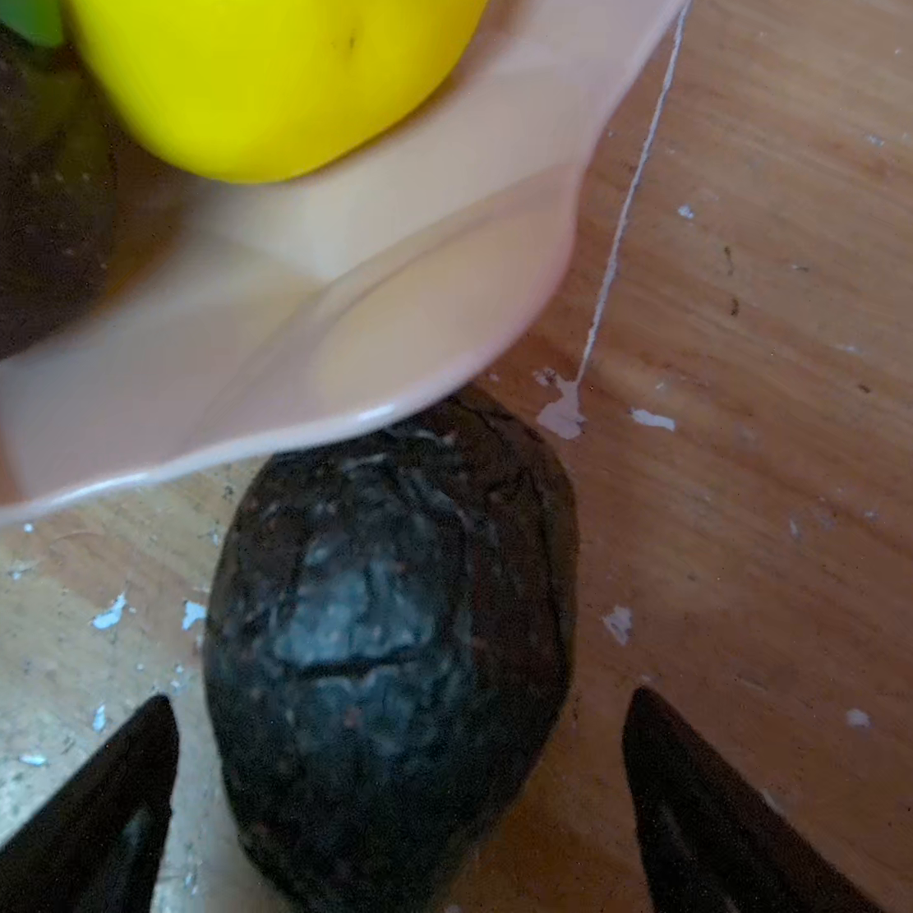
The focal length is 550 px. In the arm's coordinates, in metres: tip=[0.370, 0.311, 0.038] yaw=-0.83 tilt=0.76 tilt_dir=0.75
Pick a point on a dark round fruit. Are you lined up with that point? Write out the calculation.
Dark round fruit: pixel (391, 606)
Going straight down, the gripper lands at: (408, 723)
Gap right in the picture ≈ -0.002 m
Gap up in the picture ≈ 0.018 m
Picture right, in the arm's axes = (cos(yaw), sin(yaw)) = (cos(-0.83), sin(-0.83)) = (0.675, -0.738)
Picture up, in the arm's axes = (-sin(yaw), cos(yaw)) = (0.738, 0.675)
Move = gap right * picture right + gap up * picture up = -0.002 * (0.675, -0.738) + 0.018 * (0.738, 0.675) = (0.012, 0.014) m
New position = tip + move = (0.370, 0.311) + (0.012, 0.014) = (0.382, 0.325) m
Distance to move = sqrt(0.012^2 + 0.014^2) = 0.018 m
Lined up (within 0.02 m)? 0.018 < 0.02, so yes
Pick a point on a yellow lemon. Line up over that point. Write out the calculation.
Yellow lemon: pixel (265, 41)
Going straight down, the gripper lands at: (408, 723)
Gap right in the picture ≈ -0.023 m
Gap up in the picture ≈ 0.098 m
Picture right, in the arm's axes = (cos(yaw), sin(yaw)) = (cos(-0.83), sin(-0.83)) = (0.675, -0.738)
Picture up, in the arm's axes = (-sin(yaw), cos(yaw)) = (0.738, 0.675)
Move = gap right * picture right + gap up * picture up = -0.023 * (0.675, -0.738) + 0.098 * (0.738, 0.675) = (0.057, 0.083) m
New position = tip + move = (0.370, 0.311) + (0.057, 0.083) = (0.427, 0.394) m
Distance to move = sqrt(0.057^2 + 0.083^2) = 0.101 m
Lined up before moving (within 0.02 m)? 0.101 >= 0.02, so no
